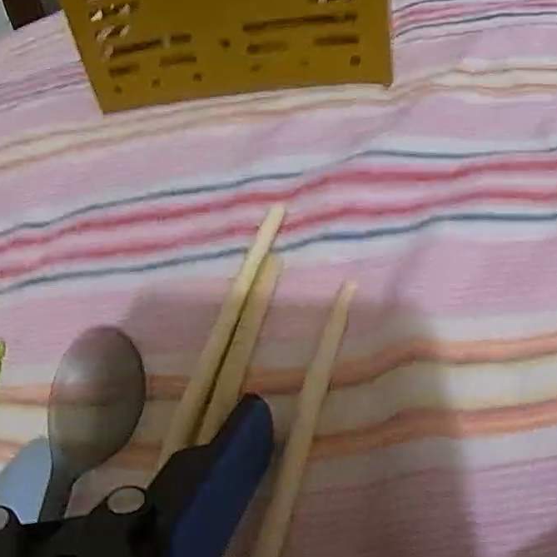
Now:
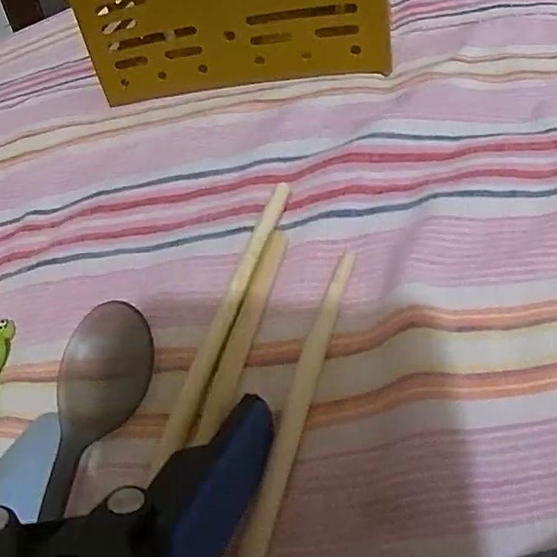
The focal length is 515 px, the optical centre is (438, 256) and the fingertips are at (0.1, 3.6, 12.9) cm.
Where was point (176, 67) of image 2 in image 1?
[170, 76]
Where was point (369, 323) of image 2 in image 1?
[368, 355]
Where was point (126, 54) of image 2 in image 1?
[120, 61]
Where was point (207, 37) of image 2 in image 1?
[202, 44]
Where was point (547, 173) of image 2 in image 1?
[552, 195]
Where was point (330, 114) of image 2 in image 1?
[328, 128]
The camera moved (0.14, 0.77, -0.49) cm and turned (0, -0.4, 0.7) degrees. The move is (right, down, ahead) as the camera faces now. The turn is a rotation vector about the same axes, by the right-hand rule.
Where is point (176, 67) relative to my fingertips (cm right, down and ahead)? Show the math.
Same point in image 1: (170, 76)
Lens distortion: too large to triangulate
Depth ≈ 20.8 cm
Right of the camera ≈ -12.4 cm
Down from the camera ≈ -8.9 cm
Offset = (right, down, depth) − fingertips = (-12.4, -8.9, 20.8) − (0.1, 3.6, 12.9) = (-12.5, -12.5, 7.9) cm
If I closed now, would that point be between the fingertips? no
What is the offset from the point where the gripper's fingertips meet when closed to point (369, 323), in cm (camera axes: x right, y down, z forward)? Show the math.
Same point in image 1: (368, 355)
Lens distortion: small
Corrected for the turn = (368, 355) rotated by (0, 0.4, -0.7) degrees = (373, 356)
Parallax in y = 356 − 323 = 33 px
Pixels from centre = 356 − 256 = 100 px
Depth = (focal length × move down − pixels from centre × move ahead) / parallax = (515 × 0.77 − 100 × (-0.49)) / 33 = (396.55 − (-49)) / 33 = 445.55 / 33 = 13.5 cm
Right of the camera = (x − centre x) × depth / focal length = (369 − 438) × 13.5 / 515 = -1.8 cm
Down from the camera = (y − centre y) × depth / focal length = (323 − 256) × 13.5 / 515 = 1.8 cm
Offset = (right, down, depth) − fingertips = (-1.8, 1.8, 13.5) − (0.1, 3.6, 12.9) = (-1.9, -1.8, 0.6) cm
If I closed now, would that point be between the fingertips? maybe
